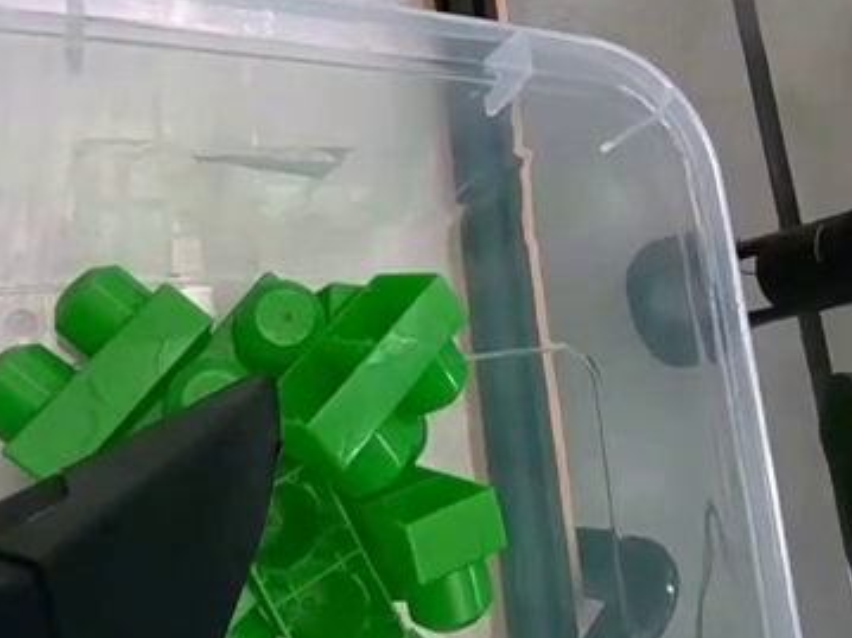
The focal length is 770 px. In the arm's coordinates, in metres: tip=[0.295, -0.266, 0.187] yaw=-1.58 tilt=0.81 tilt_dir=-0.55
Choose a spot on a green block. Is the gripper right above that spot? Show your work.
Green block: pixel (55, 409)
Where the gripper would land: (313, 472)
Offset right in the image: about -0.060 m
Offset up in the image: about 0.017 m
Image right, in the arm's axes = (cos(yaw), sin(yaw)) = (cos(-1.58), sin(-1.58)) = (-0.009, -1.000)
Image up, in the arm's axes = (-sin(yaw), cos(yaw)) = (1.000, -0.009)
Move = offset right * image right + offset up * image up = -0.060 * (-0.009, -1.000) + 0.017 * (1.000, -0.009) = (0.018, 0.060) m
Target = tip + move = (0.295, -0.266) + (0.018, 0.060) = (0.313, -0.206) m
Distance to move = sqrt(0.018^2 + 0.060^2) = 0.063 m
Lined up (within 0.02 m)? 0.063 >= 0.02, so no
